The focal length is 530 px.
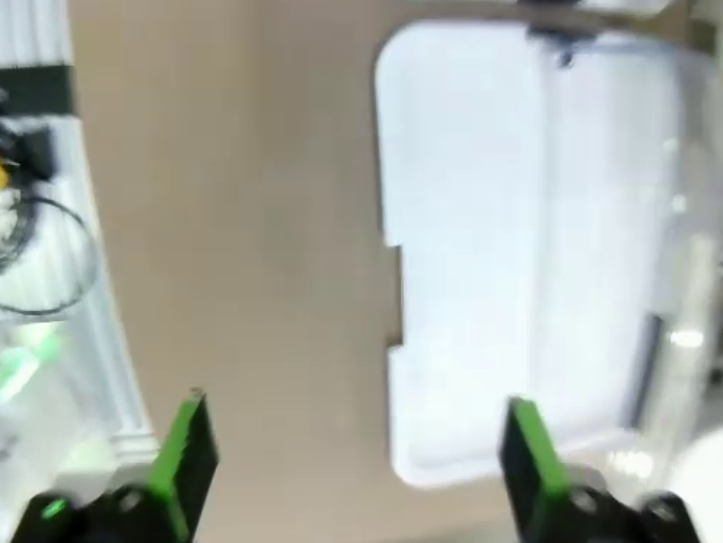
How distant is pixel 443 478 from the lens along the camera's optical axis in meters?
0.56

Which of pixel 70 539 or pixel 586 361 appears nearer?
pixel 70 539

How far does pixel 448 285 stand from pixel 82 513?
0.42 metres

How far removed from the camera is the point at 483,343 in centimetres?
51.7

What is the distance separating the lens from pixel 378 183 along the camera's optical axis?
0.45 meters

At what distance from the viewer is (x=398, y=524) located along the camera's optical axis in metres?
0.61

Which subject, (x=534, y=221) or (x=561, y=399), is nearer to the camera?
(x=534, y=221)

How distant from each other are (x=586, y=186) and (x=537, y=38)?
15.2cm

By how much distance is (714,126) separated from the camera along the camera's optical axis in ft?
1.57

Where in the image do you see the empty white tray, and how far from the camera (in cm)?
(521, 238), 48.1 cm

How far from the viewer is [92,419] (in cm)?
63.3

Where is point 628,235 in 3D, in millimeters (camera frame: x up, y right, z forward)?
(36, 278, 503)

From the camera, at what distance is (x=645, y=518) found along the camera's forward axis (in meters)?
0.09

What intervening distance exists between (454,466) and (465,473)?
20 millimetres

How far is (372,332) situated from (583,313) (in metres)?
0.23

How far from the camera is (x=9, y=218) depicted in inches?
20.24

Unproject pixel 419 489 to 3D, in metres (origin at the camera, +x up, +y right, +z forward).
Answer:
(-0.256, 0.070, 0.587)
